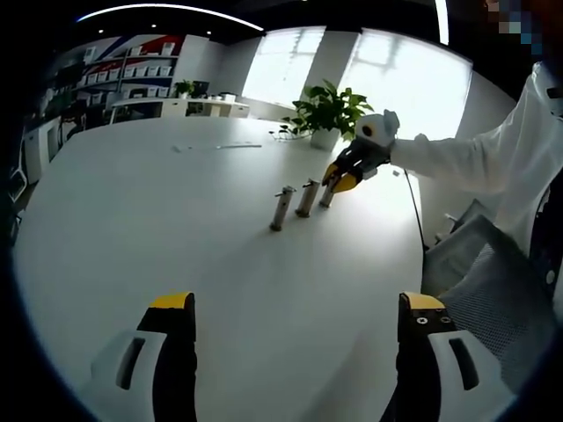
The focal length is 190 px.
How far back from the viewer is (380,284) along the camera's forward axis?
0.23 meters

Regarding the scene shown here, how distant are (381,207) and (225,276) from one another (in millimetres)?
441

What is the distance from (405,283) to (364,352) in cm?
15.1

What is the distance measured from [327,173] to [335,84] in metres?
2.76

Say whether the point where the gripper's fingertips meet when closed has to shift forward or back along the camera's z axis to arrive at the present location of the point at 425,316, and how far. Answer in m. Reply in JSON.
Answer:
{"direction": "back", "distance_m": 0.048}

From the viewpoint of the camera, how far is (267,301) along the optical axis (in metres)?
0.16

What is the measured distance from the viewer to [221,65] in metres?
3.79

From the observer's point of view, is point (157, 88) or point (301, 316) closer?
point (301, 316)

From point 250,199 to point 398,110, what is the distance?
261.8 cm

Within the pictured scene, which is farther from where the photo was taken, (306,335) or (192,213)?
(192,213)

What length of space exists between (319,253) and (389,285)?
0.11 metres

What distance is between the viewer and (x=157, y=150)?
0.36m

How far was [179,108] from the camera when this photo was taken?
208.1 centimetres

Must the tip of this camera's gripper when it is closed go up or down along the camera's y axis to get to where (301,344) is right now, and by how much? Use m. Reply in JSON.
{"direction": "down", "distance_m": 0.055}

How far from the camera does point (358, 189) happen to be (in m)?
0.53

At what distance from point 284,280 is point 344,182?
211mm

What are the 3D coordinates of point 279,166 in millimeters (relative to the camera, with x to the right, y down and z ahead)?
(-37, -127, 479)

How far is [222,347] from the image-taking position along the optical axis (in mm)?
112

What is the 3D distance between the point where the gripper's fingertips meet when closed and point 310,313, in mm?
64

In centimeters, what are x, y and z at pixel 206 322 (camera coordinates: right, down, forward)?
(-7.3, 9.0, 12.5)

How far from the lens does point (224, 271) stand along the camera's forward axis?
0.576 feet

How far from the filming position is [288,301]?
170mm

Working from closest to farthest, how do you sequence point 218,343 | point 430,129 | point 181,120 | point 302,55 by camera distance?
1. point 218,343
2. point 181,120
3. point 430,129
4. point 302,55

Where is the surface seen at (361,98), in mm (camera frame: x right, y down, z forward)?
(329, -555, 724)

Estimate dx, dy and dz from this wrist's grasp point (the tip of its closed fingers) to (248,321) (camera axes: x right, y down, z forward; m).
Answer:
(-0.042, 0.034, 0.024)

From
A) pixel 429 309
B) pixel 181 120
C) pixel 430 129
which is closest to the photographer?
pixel 429 309

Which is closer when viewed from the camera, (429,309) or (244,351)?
(429,309)
